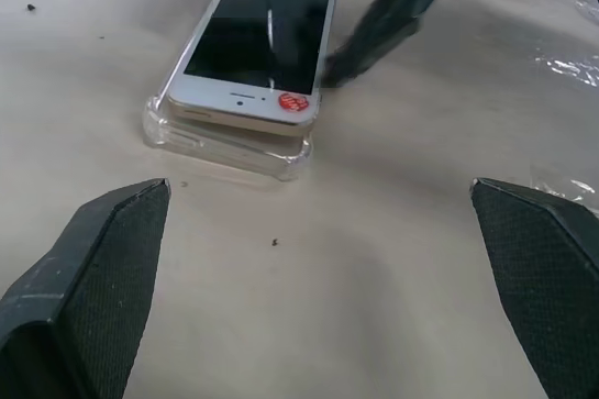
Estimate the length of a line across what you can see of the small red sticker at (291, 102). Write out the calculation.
Physical size ~ 1.0 cm
Edges: (279, 102), (308, 102)
Size in pixels = 308 - 279 = 29 px
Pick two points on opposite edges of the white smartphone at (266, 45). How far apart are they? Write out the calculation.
Physical size ~ 5.4 cm
Edges: (195, 33), (325, 56)
Size in pixels = sqrt((325 - 195)**2 + (56 - 33)**2) = 132 px
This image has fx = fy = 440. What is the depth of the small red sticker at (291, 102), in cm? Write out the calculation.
Distance from the camera = focal length * physical size / size in pixels = 440 * 1.0 / 29 = 15.2 cm
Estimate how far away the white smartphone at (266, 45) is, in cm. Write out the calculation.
Distance from the camera = focal length * physical size / size in pixels = 440 * 5.4 / 132 = 18.0 cm
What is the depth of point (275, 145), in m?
0.157
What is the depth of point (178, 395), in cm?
9.7
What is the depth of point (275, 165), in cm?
15.4
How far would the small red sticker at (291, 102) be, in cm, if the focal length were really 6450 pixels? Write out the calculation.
Distance from the camera = focal length * physical size / size in pixels = 6450 * 1.0 / 29 = 222.4 cm
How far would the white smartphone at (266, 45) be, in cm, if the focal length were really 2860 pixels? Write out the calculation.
Distance from the camera = focal length * physical size / size in pixels = 2860 * 5.4 / 132 = 117.0 cm
